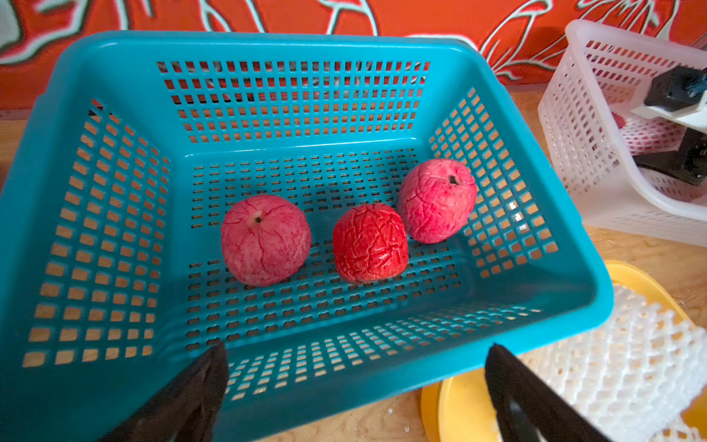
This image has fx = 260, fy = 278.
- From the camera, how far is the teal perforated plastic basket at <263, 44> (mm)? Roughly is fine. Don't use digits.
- two hundred seventeen millimetres
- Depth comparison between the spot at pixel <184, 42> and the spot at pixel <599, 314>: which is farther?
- the spot at pixel <184, 42>
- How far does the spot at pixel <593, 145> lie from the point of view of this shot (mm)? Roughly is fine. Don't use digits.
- two hundred seventy-six millimetres
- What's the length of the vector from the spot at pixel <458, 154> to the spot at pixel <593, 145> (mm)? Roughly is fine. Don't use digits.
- one hundred forty-seven millimetres
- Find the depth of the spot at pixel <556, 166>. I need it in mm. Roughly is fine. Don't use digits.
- three hundred forty-six millimetres
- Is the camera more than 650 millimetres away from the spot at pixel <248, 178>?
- no
